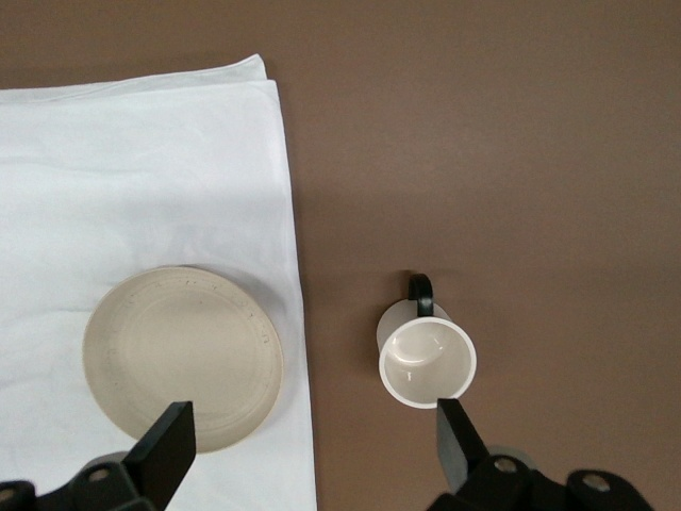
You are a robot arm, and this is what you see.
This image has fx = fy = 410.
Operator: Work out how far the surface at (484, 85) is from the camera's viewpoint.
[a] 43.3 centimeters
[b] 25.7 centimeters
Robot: a
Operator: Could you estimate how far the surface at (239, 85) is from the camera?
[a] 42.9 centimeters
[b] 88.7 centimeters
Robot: a
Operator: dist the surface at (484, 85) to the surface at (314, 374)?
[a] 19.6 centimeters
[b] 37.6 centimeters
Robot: b
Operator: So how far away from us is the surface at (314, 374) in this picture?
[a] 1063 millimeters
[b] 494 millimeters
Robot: b
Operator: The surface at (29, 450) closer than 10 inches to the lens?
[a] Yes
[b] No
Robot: b
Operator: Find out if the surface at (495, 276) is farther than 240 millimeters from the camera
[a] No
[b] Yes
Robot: b
